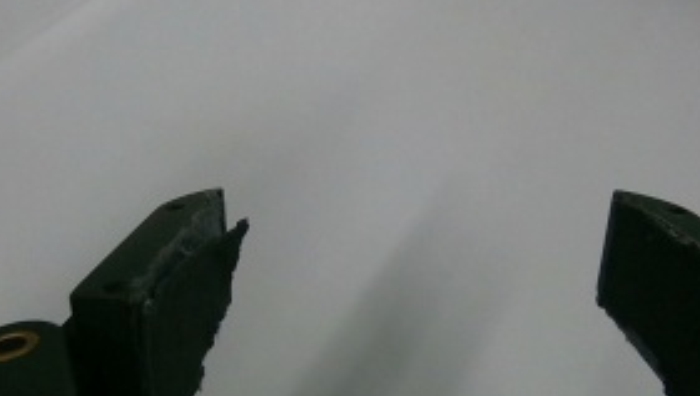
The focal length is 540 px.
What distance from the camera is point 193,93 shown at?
0.211 metres

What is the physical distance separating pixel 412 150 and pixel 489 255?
50 mm

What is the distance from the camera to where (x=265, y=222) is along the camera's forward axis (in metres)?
0.188

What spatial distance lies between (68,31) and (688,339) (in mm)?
234

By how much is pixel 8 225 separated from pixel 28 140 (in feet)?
0.109

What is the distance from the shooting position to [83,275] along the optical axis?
0.172 m

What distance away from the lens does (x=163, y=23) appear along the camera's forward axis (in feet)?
0.743

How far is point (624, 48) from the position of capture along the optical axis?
249mm

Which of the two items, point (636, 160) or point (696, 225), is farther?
point (636, 160)

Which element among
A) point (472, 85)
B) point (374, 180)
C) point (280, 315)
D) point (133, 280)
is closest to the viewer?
point (133, 280)

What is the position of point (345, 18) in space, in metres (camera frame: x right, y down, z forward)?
(-0.002, -0.080, 0.239)

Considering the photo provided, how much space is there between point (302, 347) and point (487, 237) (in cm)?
7.6

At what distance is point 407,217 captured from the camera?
194mm

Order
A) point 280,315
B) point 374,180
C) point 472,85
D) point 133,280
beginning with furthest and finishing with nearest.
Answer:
point 472,85 → point 374,180 → point 280,315 → point 133,280

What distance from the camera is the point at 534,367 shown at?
172 millimetres

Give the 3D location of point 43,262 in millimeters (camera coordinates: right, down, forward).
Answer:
(-96, 20, 173)

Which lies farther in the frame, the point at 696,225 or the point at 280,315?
the point at 280,315

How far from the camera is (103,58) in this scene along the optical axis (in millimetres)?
215

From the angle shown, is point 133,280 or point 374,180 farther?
point 374,180

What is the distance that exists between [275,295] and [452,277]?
0.060m

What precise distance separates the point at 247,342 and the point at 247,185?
56mm

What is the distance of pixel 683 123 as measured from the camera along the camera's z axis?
0.230 m

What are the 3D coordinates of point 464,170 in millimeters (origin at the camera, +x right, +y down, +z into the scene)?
(44, -11, 206)
